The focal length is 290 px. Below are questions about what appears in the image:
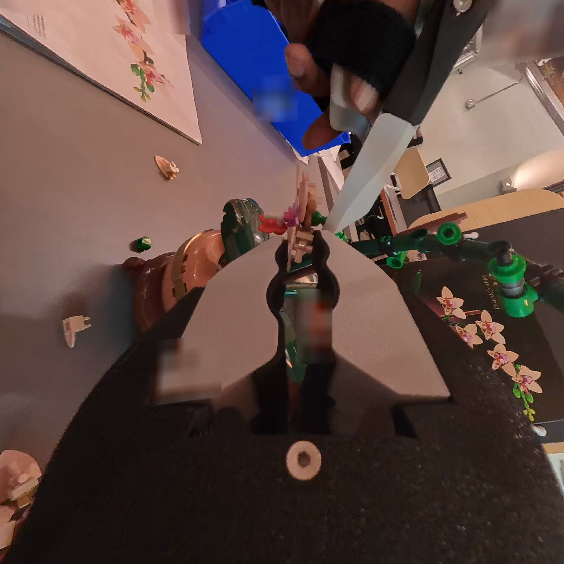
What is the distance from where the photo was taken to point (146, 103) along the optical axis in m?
0.262

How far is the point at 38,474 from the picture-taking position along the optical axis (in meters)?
0.149

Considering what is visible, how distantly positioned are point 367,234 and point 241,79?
1.668m

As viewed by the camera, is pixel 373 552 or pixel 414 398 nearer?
pixel 373 552

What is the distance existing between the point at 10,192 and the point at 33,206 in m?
0.011

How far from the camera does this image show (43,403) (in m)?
0.159

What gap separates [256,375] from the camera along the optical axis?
0.070 metres

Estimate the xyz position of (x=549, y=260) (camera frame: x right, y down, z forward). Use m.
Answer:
(0.374, -0.031, 0.370)

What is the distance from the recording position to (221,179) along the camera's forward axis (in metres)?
0.331

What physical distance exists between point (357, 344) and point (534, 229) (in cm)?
48.0

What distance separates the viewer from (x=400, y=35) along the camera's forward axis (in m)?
0.100

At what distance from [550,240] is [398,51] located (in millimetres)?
436

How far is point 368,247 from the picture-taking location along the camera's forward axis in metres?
0.144

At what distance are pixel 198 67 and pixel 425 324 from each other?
0.418 meters

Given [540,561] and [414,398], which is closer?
[540,561]

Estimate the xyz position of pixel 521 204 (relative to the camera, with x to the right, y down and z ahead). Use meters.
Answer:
(0.368, -0.120, 0.404)

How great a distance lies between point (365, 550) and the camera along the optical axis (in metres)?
0.042

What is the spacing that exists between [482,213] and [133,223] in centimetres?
47.5

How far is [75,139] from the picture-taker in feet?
0.672

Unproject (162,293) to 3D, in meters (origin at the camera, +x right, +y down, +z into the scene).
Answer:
(-0.073, 0.006, 0.190)
